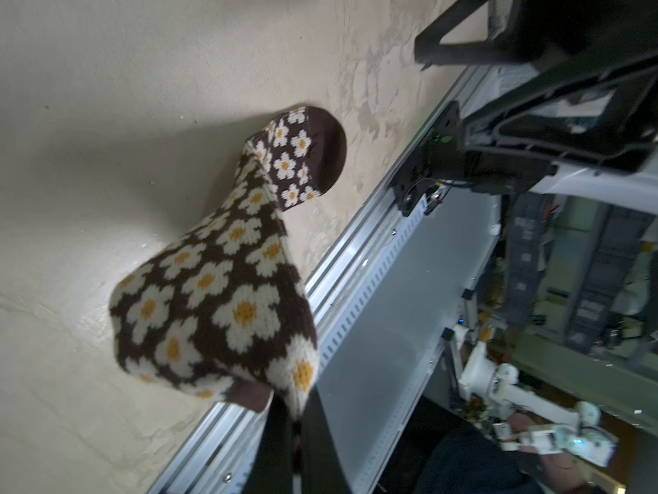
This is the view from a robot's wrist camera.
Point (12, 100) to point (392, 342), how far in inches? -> 19.2
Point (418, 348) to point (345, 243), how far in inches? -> 13.6
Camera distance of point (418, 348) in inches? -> 22.2
